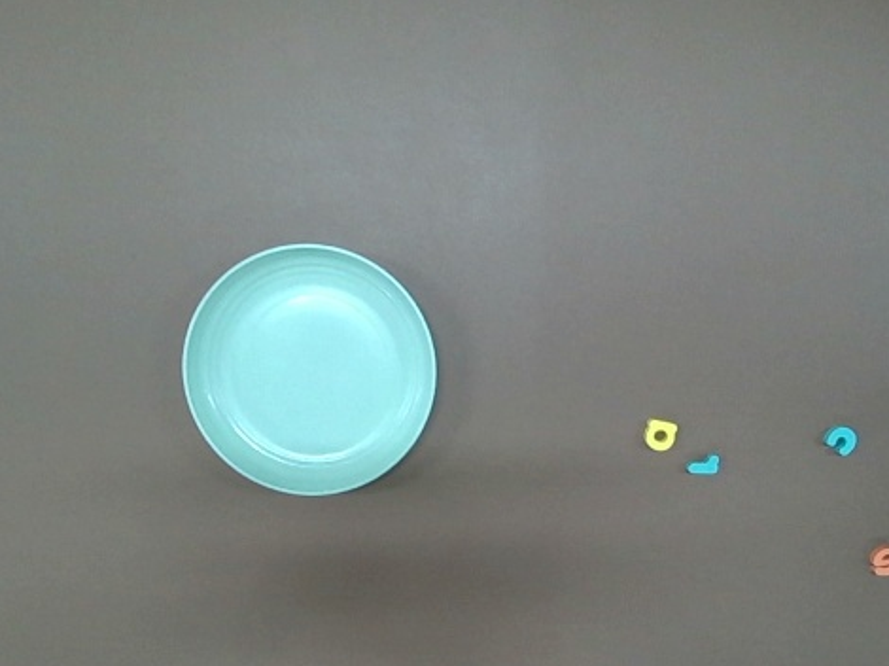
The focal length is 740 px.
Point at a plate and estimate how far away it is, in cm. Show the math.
Pixel: (311, 347)
Edges: (184, 369), (435, 369)
Span in pixels = 435 − 184 = 251 px
True span ≈ 19.7 cm
Distance = focal length × true span ÷ span in pixels = 740 × 19.7 ÷ 251 = 58.1 cm
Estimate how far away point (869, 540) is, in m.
0.642
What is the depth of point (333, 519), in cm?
61.9
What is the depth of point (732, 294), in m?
0.602
